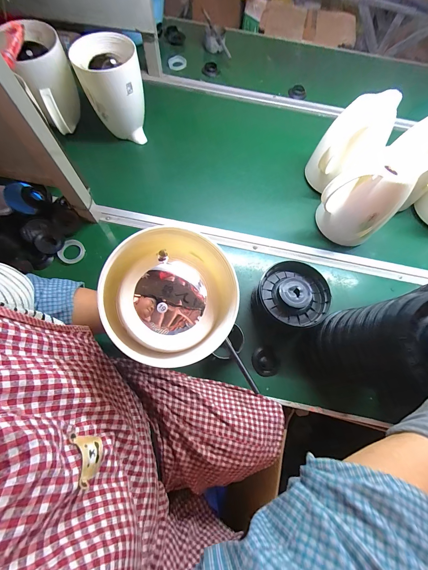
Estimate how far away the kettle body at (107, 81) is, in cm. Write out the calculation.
Edge pixels: (98, 32), (120, 139)
Physical size: about 26.9 cm
Size in the image = sqrt((120 - 98)^2 + (139 - 32)^2) = 109 px
Focal length: about 250 px
Distance = focal length * physical size / size in the image = 250 * 26.9 / 109 = 61.7 cm
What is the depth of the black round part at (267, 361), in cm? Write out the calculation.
Edge pixels: (266, 346), (266, 377)
Physical size: about 6.8 cm
Size in the image = 377 - 346 = 31 px
Distance = focal length * physical size / size in the image = 250 * 6.8 / 31 = 54.8 cm
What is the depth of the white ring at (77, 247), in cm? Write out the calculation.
Edge pixels: (80, 241), (64, 263)
Physical size: about 6.3 cm
Size in the image = sqrt((80 - 64)^2 + (263 - 241)^2) = 27 px
Distance = focal length * physical size / size in the image = 250 * 6.3 / 27 = 58.3 cm
